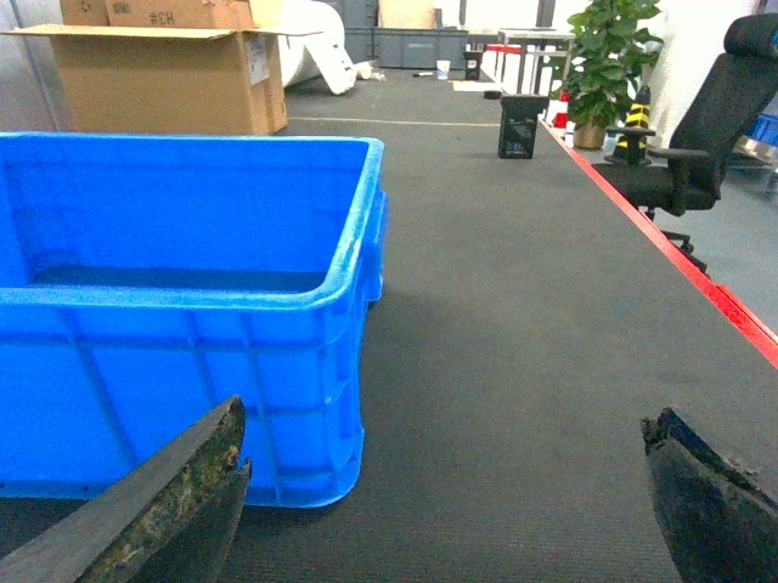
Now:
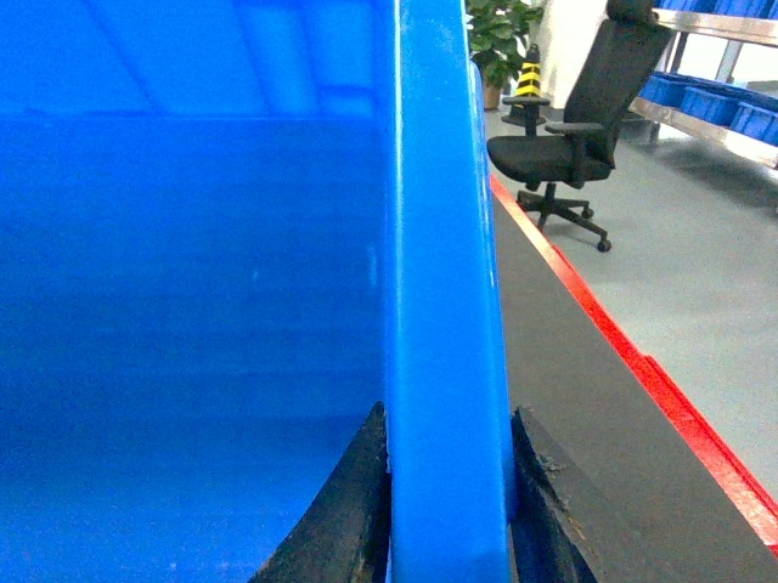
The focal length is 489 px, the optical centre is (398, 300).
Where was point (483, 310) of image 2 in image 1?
moved
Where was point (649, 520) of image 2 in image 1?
[694, 380]
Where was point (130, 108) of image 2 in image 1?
out of view
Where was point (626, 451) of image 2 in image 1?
[681, 339]
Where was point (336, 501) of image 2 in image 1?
on the gripper
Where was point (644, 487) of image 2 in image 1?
[694, 361]
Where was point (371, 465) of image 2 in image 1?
on the gripper
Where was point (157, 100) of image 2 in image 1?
out of view
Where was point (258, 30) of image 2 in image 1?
out of view
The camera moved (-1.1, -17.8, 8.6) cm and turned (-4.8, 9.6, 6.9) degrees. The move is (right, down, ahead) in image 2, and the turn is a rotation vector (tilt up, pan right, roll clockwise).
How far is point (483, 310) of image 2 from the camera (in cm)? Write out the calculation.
Same point in image 1: it moved, so can't triangulate
Depth by eye ≈ 7.7 cm
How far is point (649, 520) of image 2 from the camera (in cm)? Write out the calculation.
Same point in image 1: (694, 380)
Lens distortion: small
Without the rotation = (694, 380) rotated by (4.8, -9.6, -6.9) degrees = (594, 305)
Shift in y = 305 - 520 = -215 px
Pixels from centre = 305 - 300 = 5 px
Depth = (focal length * move down - pixels from centre * move ahead) / shift = (489 * (-17.8) - 5 * 8.6) / (-215) = (-8704.2 - 43) / (-215) = -8747.2 / (-215) = 40.7 cm
